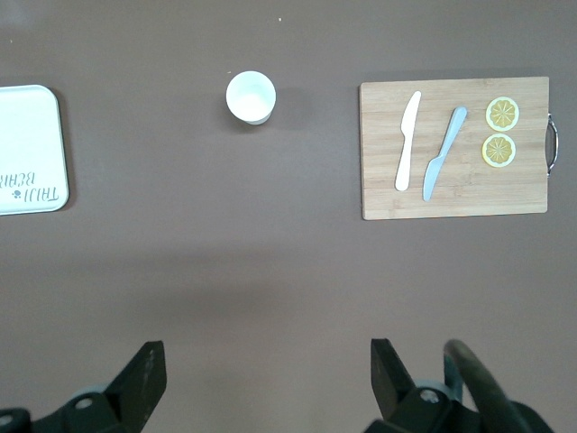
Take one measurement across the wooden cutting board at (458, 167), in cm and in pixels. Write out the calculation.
Real size ≈ 24.0 cm
Endpoints: (456, 80), (460, 217)
Size in the image = √((460 - 456)² + (217 - 80)²) = 137 px
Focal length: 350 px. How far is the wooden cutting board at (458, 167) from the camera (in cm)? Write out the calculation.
Distance = focal length × real size / size in the image = 350 × 24.0 / 137 = 61.3 cm
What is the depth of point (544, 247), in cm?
63.4
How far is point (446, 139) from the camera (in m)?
0.607
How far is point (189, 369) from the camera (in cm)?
64.5
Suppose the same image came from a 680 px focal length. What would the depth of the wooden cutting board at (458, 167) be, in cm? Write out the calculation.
Distance = focal length × real size / size in the image = 680 × 24.0 / 137 = 119.1 cm
